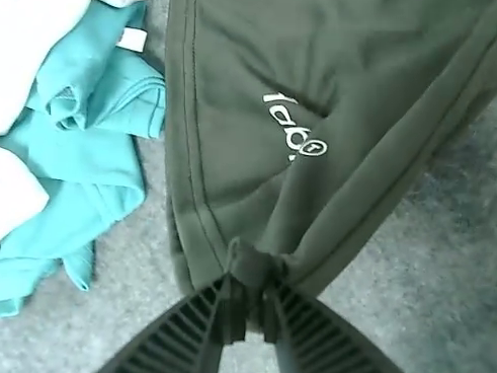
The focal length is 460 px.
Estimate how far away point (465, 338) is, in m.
0.214
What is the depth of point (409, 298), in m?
0.225
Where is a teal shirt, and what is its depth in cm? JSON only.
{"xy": [84, 162], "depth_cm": 27.3}
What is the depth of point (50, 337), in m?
0.300
